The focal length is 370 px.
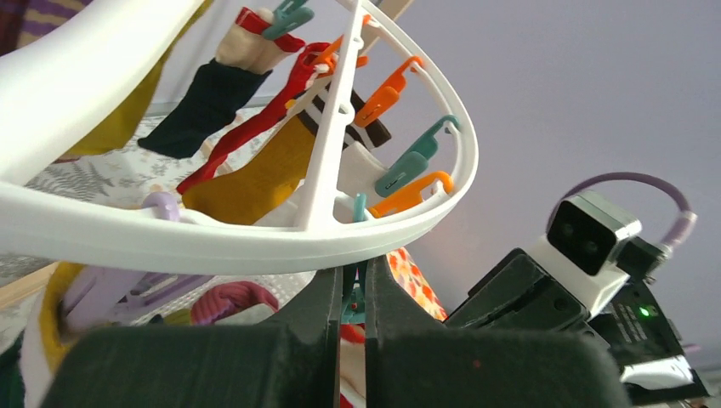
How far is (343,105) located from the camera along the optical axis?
0.494 feet

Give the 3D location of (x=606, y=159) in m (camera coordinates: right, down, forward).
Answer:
(0.463, -0.092, 0.687)

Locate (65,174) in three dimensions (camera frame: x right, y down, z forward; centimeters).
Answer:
(-41.9, -4.7, 51.0)

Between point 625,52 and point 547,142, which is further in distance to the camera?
point 547,142

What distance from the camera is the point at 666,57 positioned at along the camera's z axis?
1.963ft

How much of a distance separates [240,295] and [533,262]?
44.4cm

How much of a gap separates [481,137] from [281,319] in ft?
2.59

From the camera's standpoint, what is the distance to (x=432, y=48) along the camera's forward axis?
79.2cm

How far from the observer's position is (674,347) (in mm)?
246

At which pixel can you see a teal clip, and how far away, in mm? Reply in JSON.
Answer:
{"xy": [354, 297], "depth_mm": 129}

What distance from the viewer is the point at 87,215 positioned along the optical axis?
0.228ft

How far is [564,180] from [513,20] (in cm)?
33.0

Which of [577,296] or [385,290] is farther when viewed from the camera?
[577,296]

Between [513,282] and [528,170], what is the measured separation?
60.2cm

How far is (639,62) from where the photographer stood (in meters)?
0.62

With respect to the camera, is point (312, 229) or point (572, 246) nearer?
point (312, 229)

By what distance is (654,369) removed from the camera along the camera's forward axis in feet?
0.79

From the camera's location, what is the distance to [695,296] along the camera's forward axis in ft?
2.21
